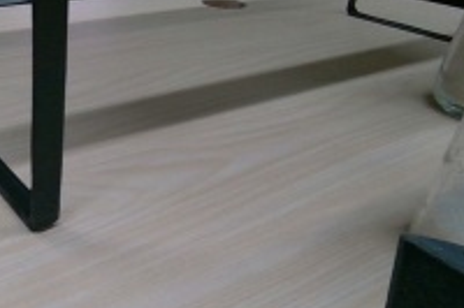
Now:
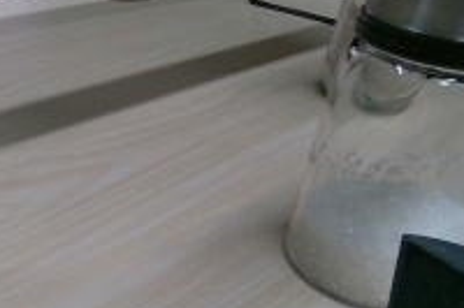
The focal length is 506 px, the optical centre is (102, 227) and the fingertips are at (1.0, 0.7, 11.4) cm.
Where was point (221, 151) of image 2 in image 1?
[329, 154]
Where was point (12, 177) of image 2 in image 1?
[133, 164]
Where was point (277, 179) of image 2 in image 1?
[392, 183]
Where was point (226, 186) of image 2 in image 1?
[337, 186]
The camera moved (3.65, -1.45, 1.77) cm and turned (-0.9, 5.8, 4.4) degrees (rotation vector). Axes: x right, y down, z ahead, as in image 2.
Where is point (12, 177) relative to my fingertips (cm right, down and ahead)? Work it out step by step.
In image 1: (133, 164)
Lens distortion: small
Corrected for the turn = (133, 164) rotated by (0.9, -5.8, -4.4) degrees = (77, 156)
Parallax in x = 77 - 12 = 65 px
Pixels from centre = 77 - 102 = -25 px
Depth = (focal length * move right - pixels from centre * move ahead) / parallax = (506 * 3.65 - (-25) * 1.77) / 65 = (1846.9 - (-44.25)) / 65 = 1891.15 / 65 = 29.1 cm
Right of the camera = (x - centre x) * depth / focal length = (12 - 102) * 29.1 / 506 = -5.2 cm
Down from the camera = (y - centre y) * depth / focal length = (177 - 227) * 29.1 / 506 = -2.9 cm
From the fingertips = (right, down, depth) - fingertips = (-5.2, -2.9, 29.1) - (1.0, 0.7, 11.4) = (-6.2, -3.6, 17.7) cm
Would the fingertips close on that exact spot? no
